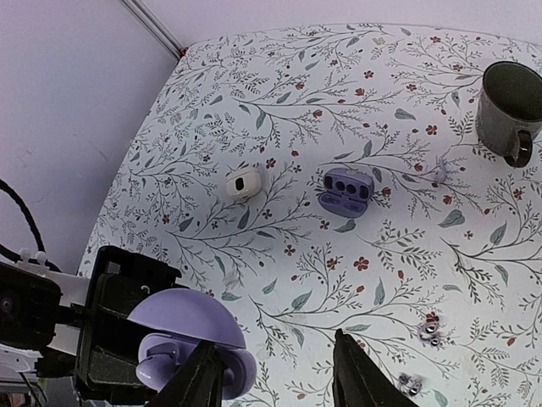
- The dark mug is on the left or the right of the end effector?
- right
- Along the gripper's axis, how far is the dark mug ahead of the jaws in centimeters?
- 16.9 cm
